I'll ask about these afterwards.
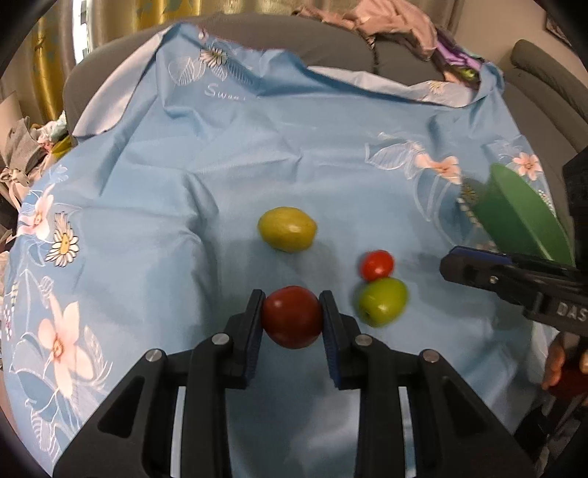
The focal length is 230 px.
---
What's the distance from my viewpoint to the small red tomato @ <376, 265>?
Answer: 6.5 inches.
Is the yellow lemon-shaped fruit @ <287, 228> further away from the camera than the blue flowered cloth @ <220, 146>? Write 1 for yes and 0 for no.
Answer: 0
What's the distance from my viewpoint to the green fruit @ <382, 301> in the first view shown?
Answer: 5.5 inches.
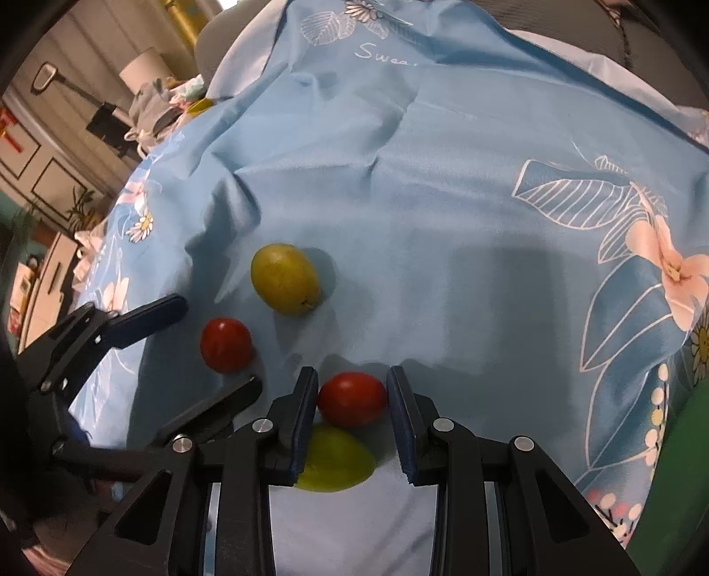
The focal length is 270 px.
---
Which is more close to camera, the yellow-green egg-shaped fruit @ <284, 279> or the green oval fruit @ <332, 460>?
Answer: The green oval fruit.
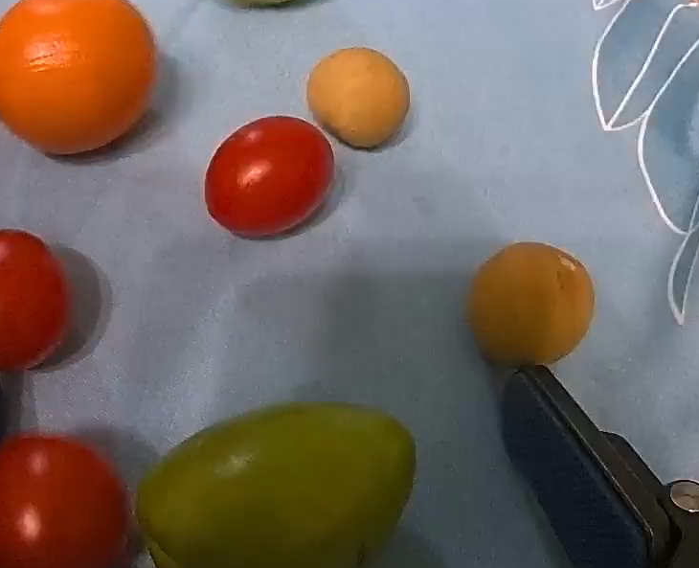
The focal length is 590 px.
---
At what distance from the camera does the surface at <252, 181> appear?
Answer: 4.8 inches.
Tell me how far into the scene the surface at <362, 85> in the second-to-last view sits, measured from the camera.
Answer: 7.5 inches.
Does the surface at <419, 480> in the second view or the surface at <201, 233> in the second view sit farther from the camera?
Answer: The surface at <201, 233> in the second view.
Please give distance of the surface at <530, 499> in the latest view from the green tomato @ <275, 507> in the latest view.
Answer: 2.3 inches.
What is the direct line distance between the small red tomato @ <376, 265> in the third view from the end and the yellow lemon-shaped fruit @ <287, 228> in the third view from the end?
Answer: 2.9 inches.
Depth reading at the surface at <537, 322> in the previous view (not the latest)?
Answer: 4.5 inches.
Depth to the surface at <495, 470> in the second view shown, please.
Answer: 2.5 inches.
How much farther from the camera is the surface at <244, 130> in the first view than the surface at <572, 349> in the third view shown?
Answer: 4.6 inches.
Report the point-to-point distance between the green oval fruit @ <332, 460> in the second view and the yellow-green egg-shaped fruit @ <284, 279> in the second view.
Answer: 3.4 inches.
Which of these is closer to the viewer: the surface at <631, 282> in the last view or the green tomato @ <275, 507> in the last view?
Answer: The green tomato @ <275, 507> in the last view.
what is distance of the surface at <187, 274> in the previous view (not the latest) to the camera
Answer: 6.1 inches.
